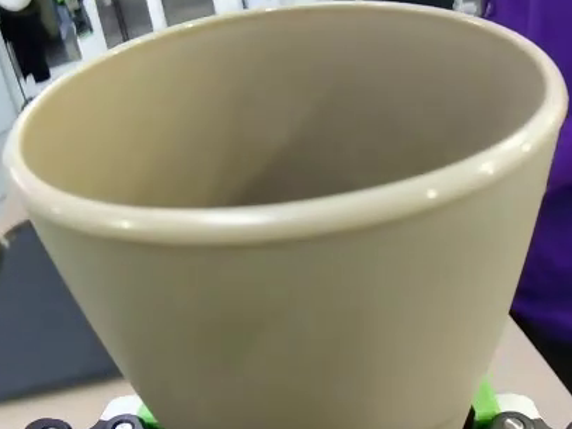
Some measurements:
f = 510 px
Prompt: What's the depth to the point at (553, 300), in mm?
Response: roughly 573 mm

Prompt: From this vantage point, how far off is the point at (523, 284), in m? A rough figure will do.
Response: roughly 0.59 m

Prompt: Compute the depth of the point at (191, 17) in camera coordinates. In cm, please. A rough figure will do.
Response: roughly 391 cm

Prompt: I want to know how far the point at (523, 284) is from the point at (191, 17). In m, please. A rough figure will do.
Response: roughly 3.89 m

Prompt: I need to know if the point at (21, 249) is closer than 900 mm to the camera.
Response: yep

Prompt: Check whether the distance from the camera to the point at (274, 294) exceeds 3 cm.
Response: yep

